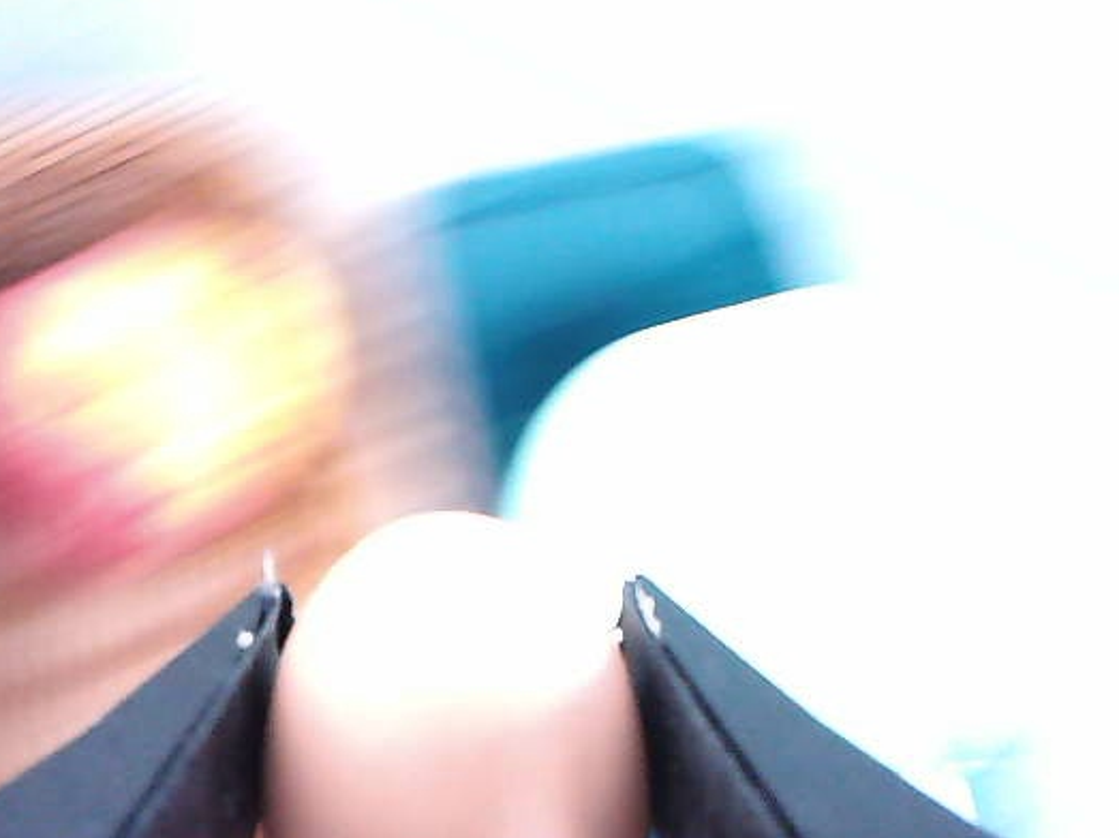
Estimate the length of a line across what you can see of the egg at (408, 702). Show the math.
Physical size: about 3.9 cm
Edge pixels: (274, 702), (634, 702)
Size in pixels = 634 - 274 = 360 px
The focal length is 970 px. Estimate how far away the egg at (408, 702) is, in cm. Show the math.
Distance from the camera = focal length * physical size / size in pixels = 970 * 3.9 / 360 = 10.5 cm
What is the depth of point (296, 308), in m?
0.25
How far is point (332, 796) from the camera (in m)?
0.10
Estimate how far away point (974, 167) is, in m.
0.40
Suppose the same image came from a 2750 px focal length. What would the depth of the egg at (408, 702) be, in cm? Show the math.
Distance from the camera = focal length * physical size / size in pixels = 2750 * 3.9 / 360 = 29.8 cm
